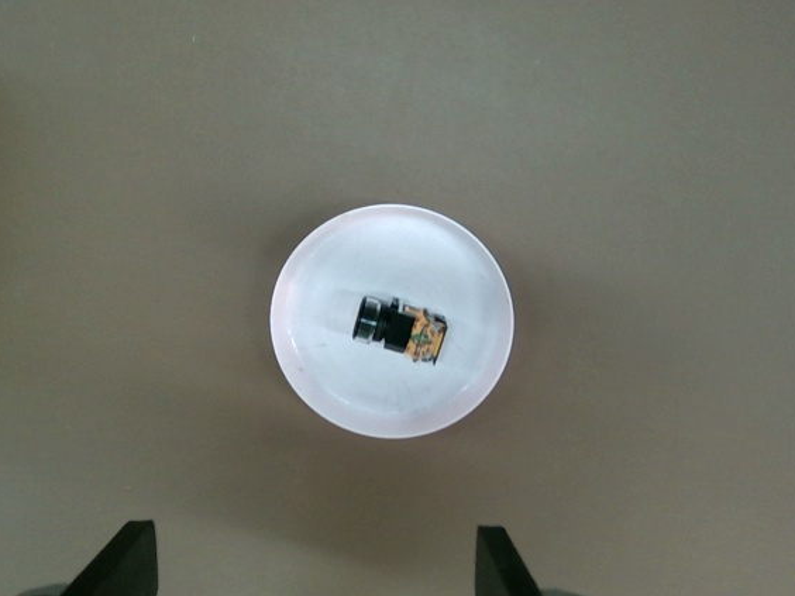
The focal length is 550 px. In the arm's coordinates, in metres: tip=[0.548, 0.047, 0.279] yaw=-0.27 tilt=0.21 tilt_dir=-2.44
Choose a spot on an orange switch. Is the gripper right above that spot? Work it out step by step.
Orange switch: pixel (399, 324)
Going straight down, the gripper lands at: (378, 326)
Gap right in the image ≈ 0.016 m
Gap up in the image ≈ 0.001 m
Image right, in the arm's axes = (cos(yaw), sin(yaw)) = (cos(-0.27), sin(-0.27)) = (0.964, -0.267)
Image up, in the arm's axes = (-sin(yaw), cos(yaw)) = (0.267, 0.964)
Move = gap right × image right + gap up × image up = 0.016 × (0.964, -0.267) + 0.001 × (0.267, 0.964) = (0.016, -0.003) m
Target = tip + move = (0.548, 0.047) + (0.016, -0.003) = (0.564, 0.044) m
Length of the move = √(0.016² + (-0.003)²) = 0.016 m
Lined up (within 0.02 m)? 0.016 < 0.02, so yes
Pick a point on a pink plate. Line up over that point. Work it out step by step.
Pink plate: pixel (324, 368)
Going straight down, the gripper lands at: (378, 326)
Gap right in the image ≈ -0.046 m
Gap up in the image ≈ -0.044 m
Image right, in the arm's axes = (cos(yaw), sin(yaw)) = (cos(-0.27), sin(-0.27)) = (0.964, -0.267)
Image up, in the arm's axes = (-sin(yaw), cos(yaw)) = (0.267, 0.964)
Move = gap right × image right + gap up × image up = -0.046 × (0.964, -0.267) + (-0.044) × (0.267, 0.964) = (-0.056, -0.030) m
Target = tip + move = (0.548, 0.047) + (-0.056, -0.030) = (0.492, 0.017) m
Length of the move = √((-0.056)² + (-0.030)²) = 0.064 m
Lined up before moving (within 0.02 m)? 0.064 ≥ 0.02, so no
